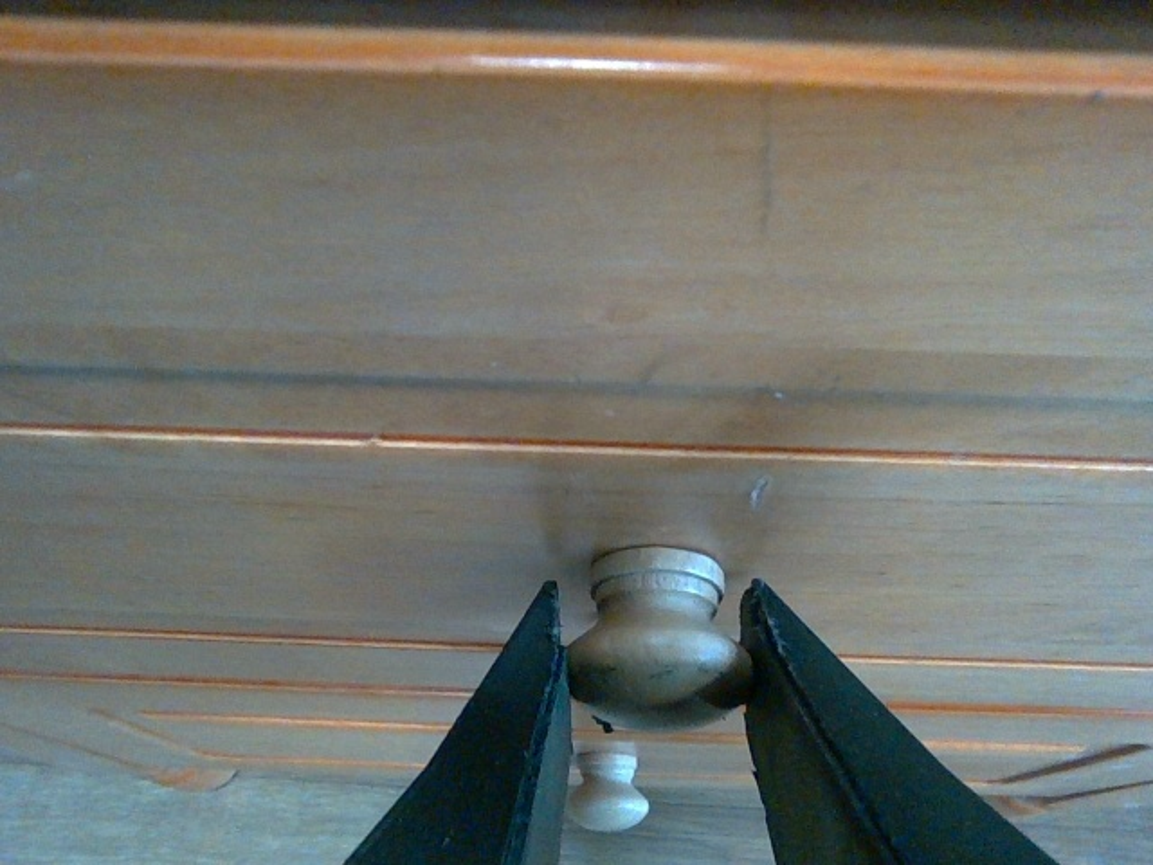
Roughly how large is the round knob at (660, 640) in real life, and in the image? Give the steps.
Physical span ~ 2.1 cm
Edges: (660, 548), (660, 728)
Span in pixels = 728 - 548 = 180 px
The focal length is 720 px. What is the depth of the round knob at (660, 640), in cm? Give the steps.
Distance = focal length * physical span / span in pixels = 720 * 2.1 / 180 = 8.4 cm
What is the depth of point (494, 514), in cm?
8.3
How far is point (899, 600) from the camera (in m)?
0.100
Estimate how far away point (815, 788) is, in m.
0.068
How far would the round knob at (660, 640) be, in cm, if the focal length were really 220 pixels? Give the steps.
Distance = focal length * physical span / span in pixels = 220 * 2.1 / 180 = 2.6 cm
